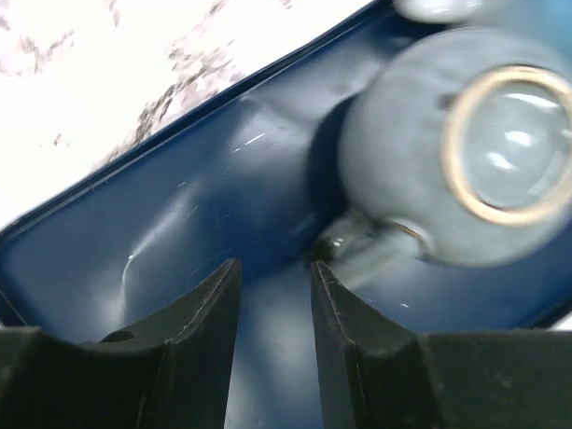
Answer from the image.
Looking at this photo, what's the depth of the grey mug @ (456, 152)?

11.8cm

Judging from the image, how far is the blue tray @ (176, 228) from the grey mug @ (456, 152)?

14.1cm

How far apart are the surface at (259, 394) and the surface at (404, 41) in real space, point to point?

21.7cm

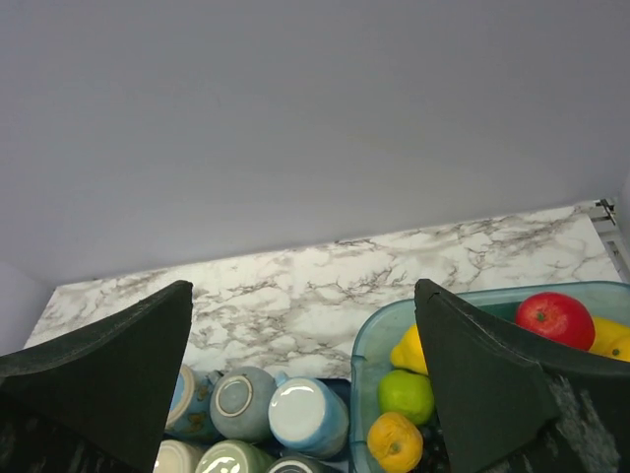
Looking at this photo, what's the depth of the surface at (207, 164)?

61.3cm

Judging from the image, how far is the surface at (207, 164) from the fruit bin @ (364, 367)?

38.7cm

How far apart are the surface at (101, 449) and the surface at (381, 191) in real space, point to point?

58.5cm

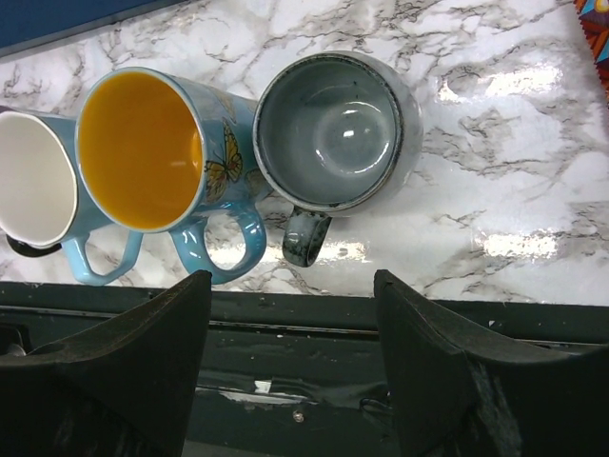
Looking at this photo, what's the depth of the surface at (441, 115)?

25.3cm

Judging from the image, how far is the surface at (17, 210) from the grey mug @ (333, 129)?

22.1cm

How far apart are the surface at (477, 227) and the butterfly mug @ (144, 147) in real space, point to point?

22.7cm

